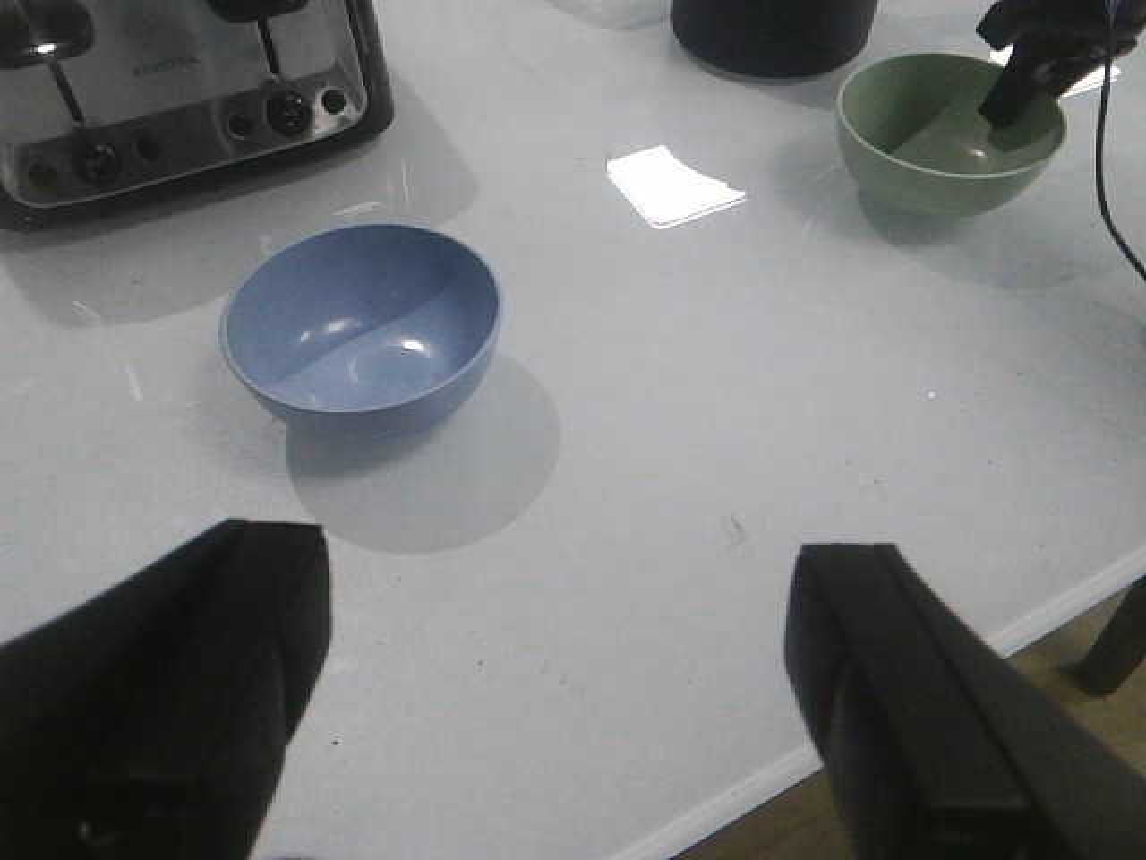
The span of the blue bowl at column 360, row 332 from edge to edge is 131 mm.
